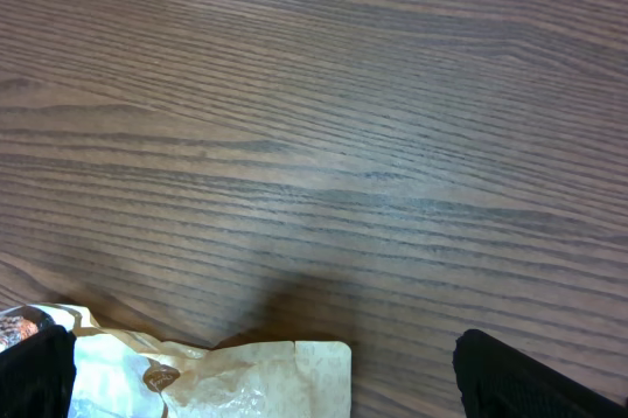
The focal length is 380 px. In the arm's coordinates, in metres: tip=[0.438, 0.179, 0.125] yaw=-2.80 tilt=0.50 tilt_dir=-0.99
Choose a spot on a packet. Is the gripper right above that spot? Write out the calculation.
Packet: at (146, 378)
Spot straight below the gripper: (303, 279)
Gap right in the image ≈ -0.085 m
Gap up in the image ≈ -0.053 m
Image right, in the arm's axes = (cos(yaw), sin(yaw)) = (cos(-2.80), sin(-2.80)) = (-0.942, -0.335)
Image up, in the arm's axes = (-sin(yaw), cos(yaw)) = (0.335, -0.942)
Move = gap right * image right + gap up * image up = -0.085 * (-0.942, -0.335) + (-0.053) * (0.335, -0.942) = (0.062, 0.078) m
Goal = tip + move = (0.438, 0.179) + (0.062, 0.078) = (0.500, 0.257) m
Length of the move = sqrt(0.062^2 + 0.078^2) = 0.100 m
Lined up (within 0.02 m)? 0.100 >= 0.02, so no
